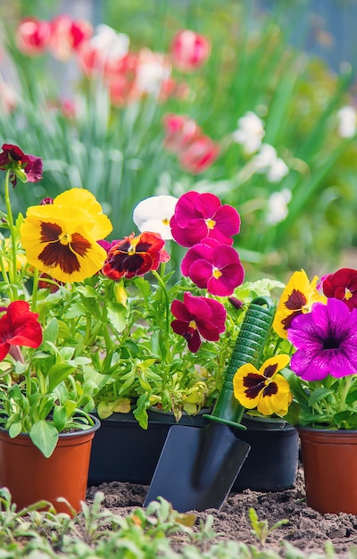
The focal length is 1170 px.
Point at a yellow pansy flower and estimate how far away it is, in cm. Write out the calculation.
Position in the image: (66, 236)
Edges: (47, 273), (88, 191)
Size in pixels = √((88 - 47)² + (273 - 191)²) = 92 px
Actual size ≈ 8.1 cm
Depth = focal length × actual size / size in pixels = 1170 × 8.1 / 92 = 103.0 cm
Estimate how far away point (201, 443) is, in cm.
109.8
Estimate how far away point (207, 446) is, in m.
1.09
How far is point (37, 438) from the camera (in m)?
1.00
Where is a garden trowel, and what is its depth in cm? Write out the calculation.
Position in the image: (217, 442)
Edges: (178, 510), (270, 301)
Size in pixels = √((270 - 178)² + (510 - 301)²) = 228 px
Actual size ≈ 21.3 cm
Depth = focal length × actual size / size in pixels = 1170 × 21.3 / 228 = 109.3 cm
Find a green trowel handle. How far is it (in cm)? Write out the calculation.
Position in the image: (244, 356)
Edges: (221, 422), (265, 297)
Size in pixels = √((265 - 221)² + (422 - 297)²) = 133 px
Actual size ≈ 12.3 cm
Depth = focal length × actual size / size in pixels = 1170 × 12.3 / 133 = 108.2 cm
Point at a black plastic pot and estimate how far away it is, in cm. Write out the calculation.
Position in the image: (147, 446)
Edges: (92, 446), (297, 454)
Size in pixels = √((297 - 92)² + (454 - 446)²) = 205 px
Actual size ≈ 20.1 cm
Depth = focal length × actual size / size in pixels = 1170 × 20.1 / 205 = 114.7 cm
